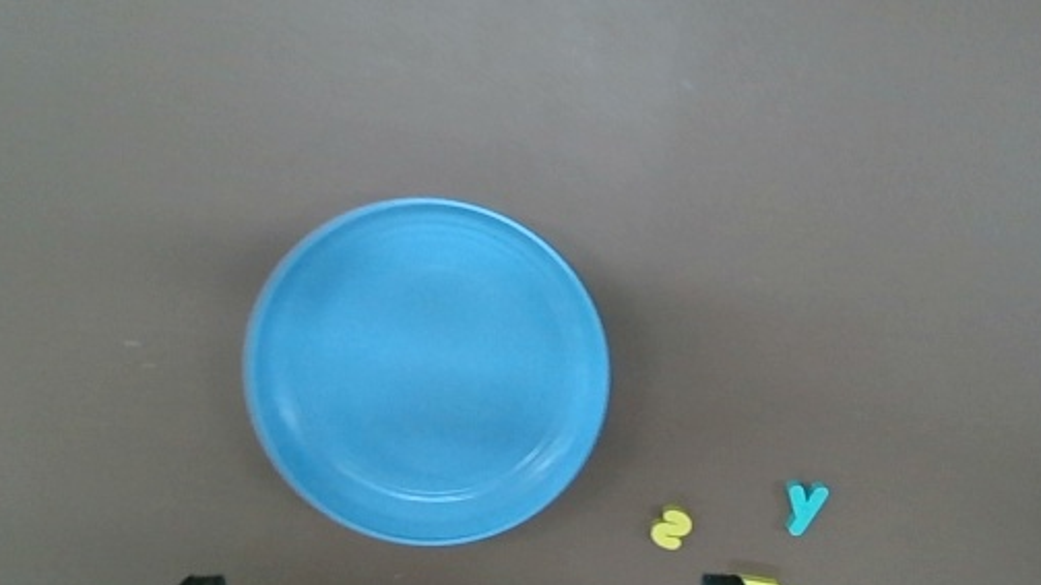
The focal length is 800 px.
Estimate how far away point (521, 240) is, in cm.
43.0
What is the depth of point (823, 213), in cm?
44.9
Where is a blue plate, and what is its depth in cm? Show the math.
Position in the image: (424, 348)
Endpoints: (244, 372), (608, 372)
Span in pixels = 608 - 244 = 364 px
True span ≈ 19.8 cm
Depth = focal length * true span / span in pixels = 800 * 19.8 / 364 = 43.5 cm
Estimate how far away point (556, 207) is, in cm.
44.6
